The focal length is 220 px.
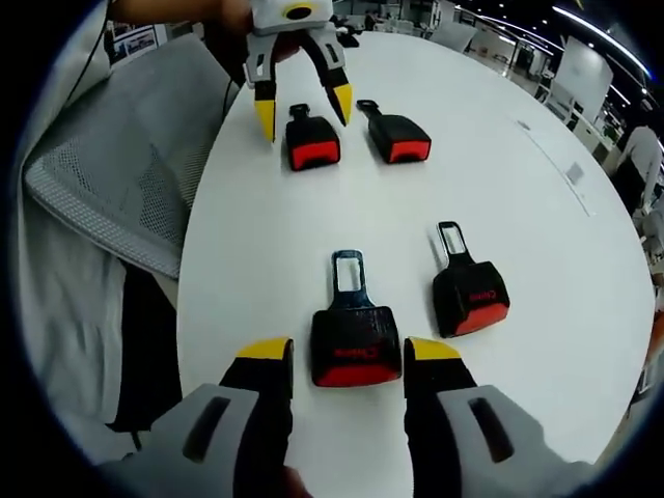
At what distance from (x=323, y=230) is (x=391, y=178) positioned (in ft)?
0.303

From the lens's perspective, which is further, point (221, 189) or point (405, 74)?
point (405, 74)

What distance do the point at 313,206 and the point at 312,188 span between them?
0.077 feet

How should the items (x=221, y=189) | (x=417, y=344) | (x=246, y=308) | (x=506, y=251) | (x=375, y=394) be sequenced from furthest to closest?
(x=221, y=189)
(x=506, y=251)
(x=246, y=308)
(x=375, y=394)
(x=417, y=344)

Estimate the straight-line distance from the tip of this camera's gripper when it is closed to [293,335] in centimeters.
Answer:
3.6

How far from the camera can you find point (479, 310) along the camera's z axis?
0.117m

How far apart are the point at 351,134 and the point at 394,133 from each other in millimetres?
70

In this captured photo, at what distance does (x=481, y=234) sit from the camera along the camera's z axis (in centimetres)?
17.8

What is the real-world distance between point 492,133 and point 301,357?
455 millimetres

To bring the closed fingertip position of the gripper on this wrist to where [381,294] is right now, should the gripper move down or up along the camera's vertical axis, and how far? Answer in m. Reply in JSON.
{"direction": "up", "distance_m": 0.030}

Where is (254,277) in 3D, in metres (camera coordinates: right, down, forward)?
(-0.063, 0.022, 0.155)

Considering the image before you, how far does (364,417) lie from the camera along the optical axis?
0.355 feet

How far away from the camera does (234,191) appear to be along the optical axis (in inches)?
7.87

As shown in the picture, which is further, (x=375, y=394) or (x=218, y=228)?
(x=218, y=228)

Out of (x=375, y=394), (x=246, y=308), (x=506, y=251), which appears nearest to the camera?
(x=375, y=394)

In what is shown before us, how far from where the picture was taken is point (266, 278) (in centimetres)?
15.5

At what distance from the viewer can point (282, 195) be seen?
0.196 metres

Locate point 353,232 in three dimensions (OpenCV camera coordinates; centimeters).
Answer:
(1.2, -1.2, 17.6)

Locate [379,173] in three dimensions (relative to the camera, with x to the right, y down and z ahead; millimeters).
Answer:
(41, -76, 213)

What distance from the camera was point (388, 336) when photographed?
10.9 centimetres

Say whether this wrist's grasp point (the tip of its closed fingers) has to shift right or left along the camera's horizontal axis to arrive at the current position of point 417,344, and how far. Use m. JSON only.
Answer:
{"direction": "right", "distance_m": 0.034}

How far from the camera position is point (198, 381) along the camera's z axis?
113 millimetres

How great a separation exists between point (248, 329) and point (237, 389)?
7.9 cm

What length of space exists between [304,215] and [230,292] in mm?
87

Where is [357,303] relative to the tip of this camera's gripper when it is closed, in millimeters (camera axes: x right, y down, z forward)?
(8, -27, 10)

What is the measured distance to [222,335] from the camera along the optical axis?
0.433 feet

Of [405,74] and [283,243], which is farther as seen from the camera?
[405,74]
